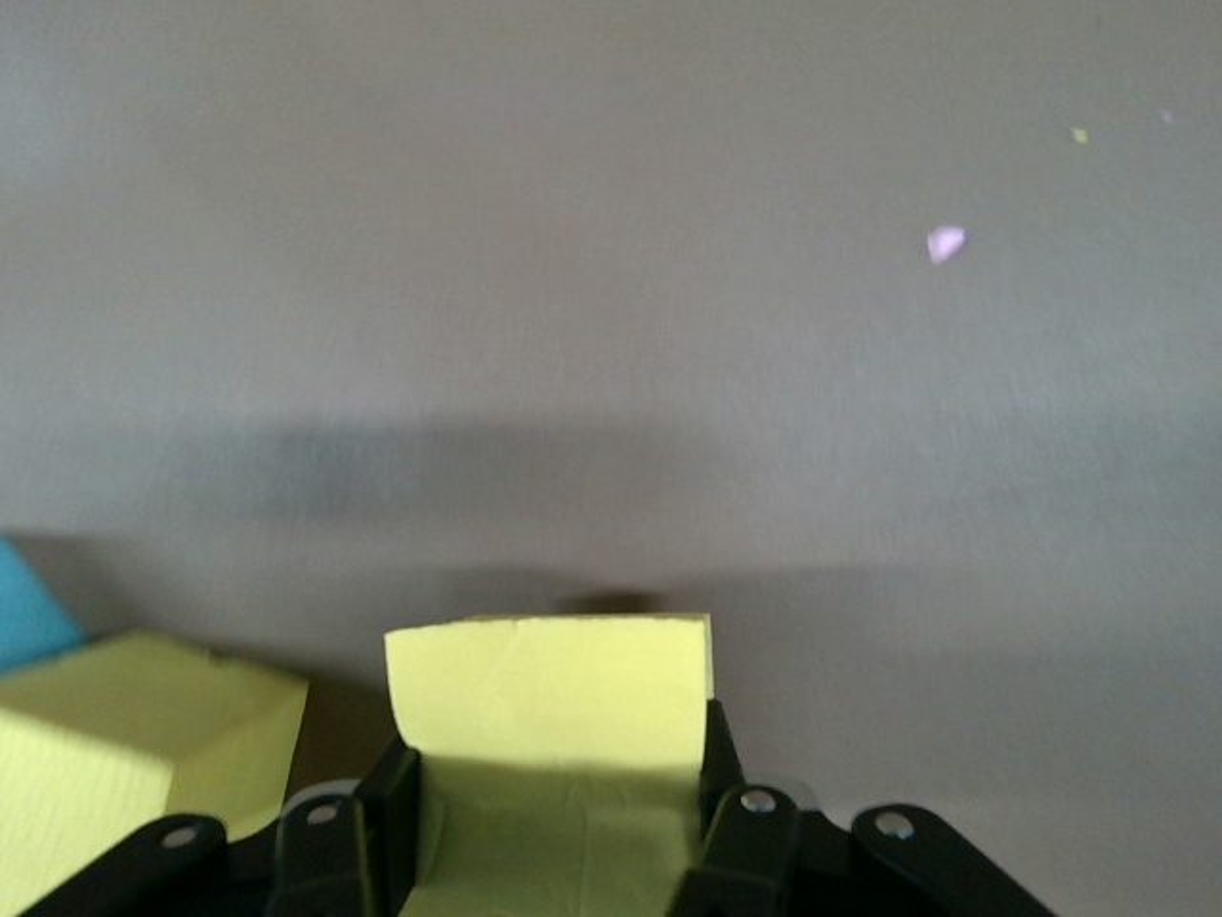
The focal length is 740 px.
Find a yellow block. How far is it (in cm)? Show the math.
Position in the image: (558, 726)
Endpoints: (425, 771), (701, 763)
Span in pixels = sqrt((701 - 425)^2 + (771 - 763)^2) = 276 px
Actual span: about 5.0 cm
Depth = focal length * actual span / span in pixels = 740 * 5.0 / 276 = 13.4 cm
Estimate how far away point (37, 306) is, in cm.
23.1
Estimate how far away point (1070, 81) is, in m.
0.204
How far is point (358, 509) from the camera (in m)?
0.223
